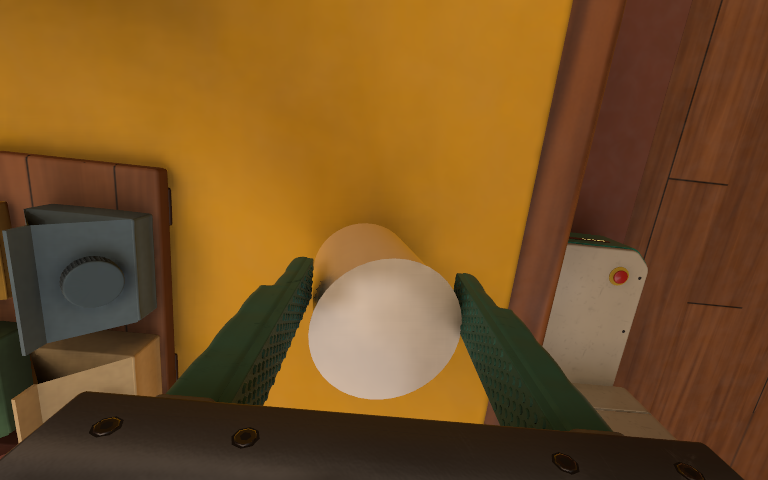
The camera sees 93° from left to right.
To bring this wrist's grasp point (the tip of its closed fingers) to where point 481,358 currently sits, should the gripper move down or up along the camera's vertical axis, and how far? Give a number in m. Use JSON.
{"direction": "down", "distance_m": 0.022}

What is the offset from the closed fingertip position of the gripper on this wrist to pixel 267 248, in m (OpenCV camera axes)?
(-0.093, -0.019, 0.084)

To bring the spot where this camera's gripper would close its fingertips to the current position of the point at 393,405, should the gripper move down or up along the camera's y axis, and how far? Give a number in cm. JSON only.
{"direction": "down", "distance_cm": 12.5}

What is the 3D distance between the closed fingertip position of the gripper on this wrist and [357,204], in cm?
9.5

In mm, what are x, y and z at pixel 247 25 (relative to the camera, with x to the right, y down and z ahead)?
(-94, -148, 250)

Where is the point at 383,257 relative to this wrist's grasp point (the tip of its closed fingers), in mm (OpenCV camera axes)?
(0, -17, -32)

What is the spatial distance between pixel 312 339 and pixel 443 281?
68mm

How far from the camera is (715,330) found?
1.169 metres

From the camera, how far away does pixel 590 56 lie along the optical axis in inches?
10.94

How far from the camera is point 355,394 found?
7.19 inches

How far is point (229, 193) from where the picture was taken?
0.279 meters

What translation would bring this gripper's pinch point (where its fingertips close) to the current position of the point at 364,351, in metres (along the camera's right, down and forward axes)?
(-0.009, 0.029, -0.030)

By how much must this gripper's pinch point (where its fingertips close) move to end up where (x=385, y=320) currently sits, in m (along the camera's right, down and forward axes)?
(0.001, 0.013, -0.032)

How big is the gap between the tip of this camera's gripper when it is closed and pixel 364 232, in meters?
0.037

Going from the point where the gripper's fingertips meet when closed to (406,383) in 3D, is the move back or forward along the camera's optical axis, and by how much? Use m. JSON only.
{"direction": "back", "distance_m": 0.020}

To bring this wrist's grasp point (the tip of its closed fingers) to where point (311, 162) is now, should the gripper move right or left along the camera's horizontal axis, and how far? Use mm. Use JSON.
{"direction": "left", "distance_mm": 54}

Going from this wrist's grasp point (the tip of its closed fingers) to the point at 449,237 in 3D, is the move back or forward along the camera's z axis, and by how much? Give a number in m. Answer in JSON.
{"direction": "forward", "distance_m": 0.084}

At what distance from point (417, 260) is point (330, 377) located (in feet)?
0.236

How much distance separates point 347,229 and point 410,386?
0.343 feet

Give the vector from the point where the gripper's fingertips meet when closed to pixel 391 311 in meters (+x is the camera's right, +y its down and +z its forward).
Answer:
(0.004, 0.009, -0.033)
